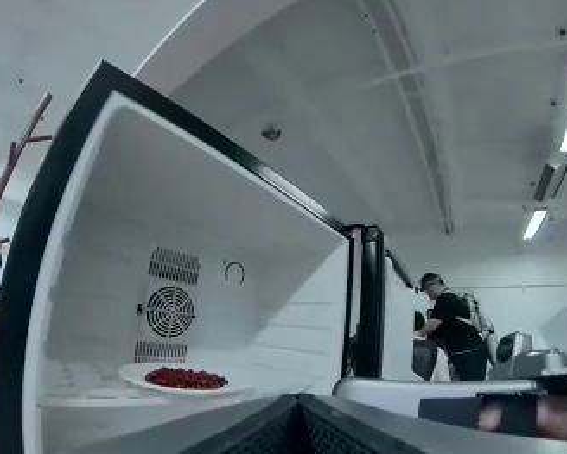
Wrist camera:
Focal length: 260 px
Operator: Tell me if the plate at pixel 187,378 is beyond 0.5 metres from the camera. Yes or no?
Robot: No.
Operator: Given 0.2 metres, is the point at 225,332 nearer the camera than that? Yes or no?
Robot: No.
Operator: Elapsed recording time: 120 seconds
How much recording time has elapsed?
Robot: 120 seconds
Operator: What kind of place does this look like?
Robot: It looks like an indoor room with white walls, a pale ceiling and bright ceiling lights.
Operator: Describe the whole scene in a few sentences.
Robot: A white-lined compartment with a dark frame fills the left side, with a plate of red pieces inside and a round fan vent on its back wall. To the right, a person in a dark top and cap stands in the background near some silvery equipment. Dark gripper parts are at the bottom edge, and a pale ceiling with lights is overhead.
Operator: Is the point at 452,173 set back farther from the camera than the point at 460,202? Yes or no?
Robot: No.
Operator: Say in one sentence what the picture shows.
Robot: A white plate of small dark red pieces sits inside an open, white-lined appliance with a round vent, while a person stands in the background.
